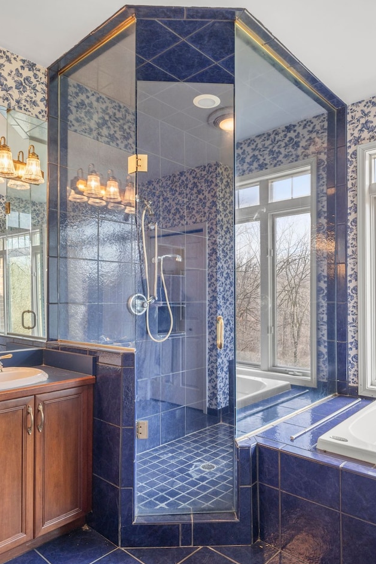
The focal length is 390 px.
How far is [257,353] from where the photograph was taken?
2376 mm

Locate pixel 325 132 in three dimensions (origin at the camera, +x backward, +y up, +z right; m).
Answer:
(-3.03, 1.16, 1.07)

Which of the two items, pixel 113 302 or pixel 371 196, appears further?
pixel 371 196

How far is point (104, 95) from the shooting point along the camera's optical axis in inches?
93.6

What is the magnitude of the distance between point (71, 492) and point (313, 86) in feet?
10.1

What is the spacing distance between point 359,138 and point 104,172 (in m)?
2.03

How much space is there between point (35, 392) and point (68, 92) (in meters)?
1.91

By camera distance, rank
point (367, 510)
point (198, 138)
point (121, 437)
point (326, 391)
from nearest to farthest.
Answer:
point (367, 510), point (121, 437), point (198, 138), point (326, 391)

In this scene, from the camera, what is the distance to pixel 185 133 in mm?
2395

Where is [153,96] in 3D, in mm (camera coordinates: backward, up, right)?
(-2179, 1040, -194)

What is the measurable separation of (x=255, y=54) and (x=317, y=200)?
1104 mm

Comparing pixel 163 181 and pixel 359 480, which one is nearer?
pixel 359 480

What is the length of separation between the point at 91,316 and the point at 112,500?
1.02 meters

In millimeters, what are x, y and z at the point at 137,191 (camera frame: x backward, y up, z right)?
(-2195, 511, -283)

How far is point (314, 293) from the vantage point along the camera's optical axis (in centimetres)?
289

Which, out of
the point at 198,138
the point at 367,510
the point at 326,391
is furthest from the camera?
the point at 326,391

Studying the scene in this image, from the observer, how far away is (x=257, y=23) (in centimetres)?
215

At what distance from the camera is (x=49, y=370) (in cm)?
235

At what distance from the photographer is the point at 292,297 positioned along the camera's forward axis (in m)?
2.68

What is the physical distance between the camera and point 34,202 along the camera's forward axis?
253 centimetres

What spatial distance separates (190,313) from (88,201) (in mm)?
968

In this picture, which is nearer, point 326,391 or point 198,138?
point 198,138

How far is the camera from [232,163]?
2.20 meters
